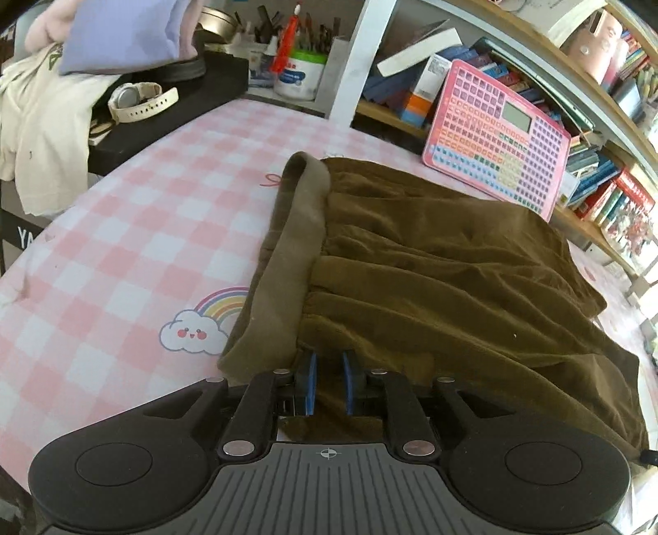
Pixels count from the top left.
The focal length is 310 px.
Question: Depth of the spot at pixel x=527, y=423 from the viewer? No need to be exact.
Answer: 6 cm

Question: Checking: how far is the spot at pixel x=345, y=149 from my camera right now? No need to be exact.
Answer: 41 cm

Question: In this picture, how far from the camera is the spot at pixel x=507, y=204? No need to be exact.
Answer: 37 cm

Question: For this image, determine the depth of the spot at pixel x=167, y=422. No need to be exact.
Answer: 6 cm

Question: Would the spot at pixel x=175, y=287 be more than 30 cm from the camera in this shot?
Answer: nope

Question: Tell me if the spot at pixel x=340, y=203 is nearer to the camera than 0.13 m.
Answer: nope

